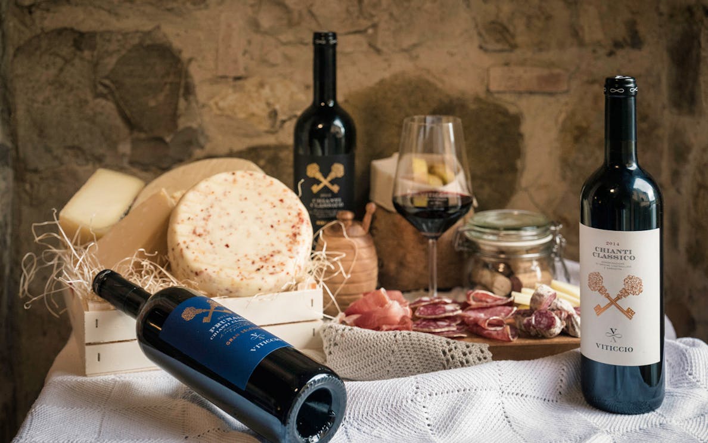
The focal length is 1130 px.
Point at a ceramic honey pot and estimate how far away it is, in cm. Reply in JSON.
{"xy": [348, 259], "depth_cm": 130.2}
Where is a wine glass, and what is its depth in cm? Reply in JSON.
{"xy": [431, 180], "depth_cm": 129.6}
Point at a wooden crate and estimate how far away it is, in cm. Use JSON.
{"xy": [127, 356], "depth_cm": 114.2}
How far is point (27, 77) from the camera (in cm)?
151.0
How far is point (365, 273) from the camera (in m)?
1.312
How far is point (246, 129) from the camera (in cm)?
157.7
